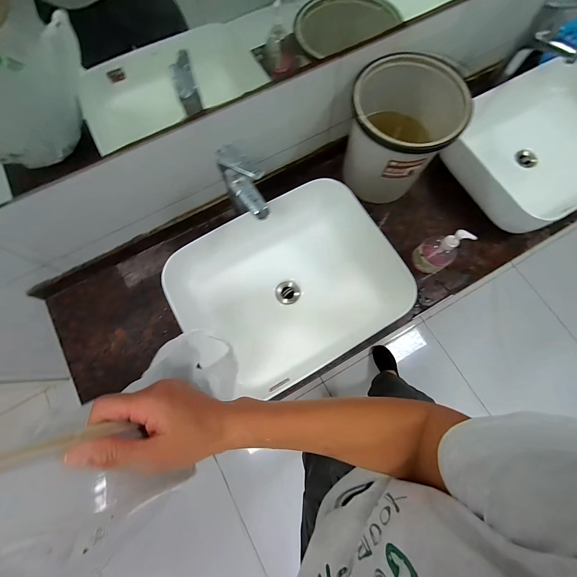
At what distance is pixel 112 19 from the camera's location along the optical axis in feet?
2.992

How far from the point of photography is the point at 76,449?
0.651 feet

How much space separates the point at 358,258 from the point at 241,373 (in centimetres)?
38.9

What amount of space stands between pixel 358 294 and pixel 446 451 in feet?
1.491

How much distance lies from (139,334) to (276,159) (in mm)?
610

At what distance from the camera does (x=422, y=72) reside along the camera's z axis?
2.014 feet

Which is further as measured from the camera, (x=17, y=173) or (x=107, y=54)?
(x=107, y=54)

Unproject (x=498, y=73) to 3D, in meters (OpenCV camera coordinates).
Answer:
(0.607, -0.620, 0.798)

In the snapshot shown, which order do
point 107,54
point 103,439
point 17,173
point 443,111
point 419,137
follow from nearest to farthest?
point 103,439 < point 443,111 < point 419,137 < point 17,173 < point 107,54

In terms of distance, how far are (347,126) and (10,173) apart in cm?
106.2

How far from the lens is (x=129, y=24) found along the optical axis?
0.951 metres

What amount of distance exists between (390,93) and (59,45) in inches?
31.44

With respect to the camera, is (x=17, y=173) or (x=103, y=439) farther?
(x=17, y=173)

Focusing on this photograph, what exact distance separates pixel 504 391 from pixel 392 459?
1.422 metres

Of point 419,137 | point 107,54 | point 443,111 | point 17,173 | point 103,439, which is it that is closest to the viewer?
point 103,439

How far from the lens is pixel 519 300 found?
4.864ft

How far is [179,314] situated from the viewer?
2.015ft

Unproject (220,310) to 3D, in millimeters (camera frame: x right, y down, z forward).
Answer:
(-165, 54, 672)

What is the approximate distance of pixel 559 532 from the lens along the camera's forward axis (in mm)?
147

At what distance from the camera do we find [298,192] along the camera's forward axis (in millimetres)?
704

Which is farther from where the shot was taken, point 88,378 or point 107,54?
point 107,54

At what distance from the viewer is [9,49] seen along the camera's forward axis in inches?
29.31

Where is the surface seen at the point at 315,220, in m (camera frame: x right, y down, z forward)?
(0.069, -0.176, 0.711)
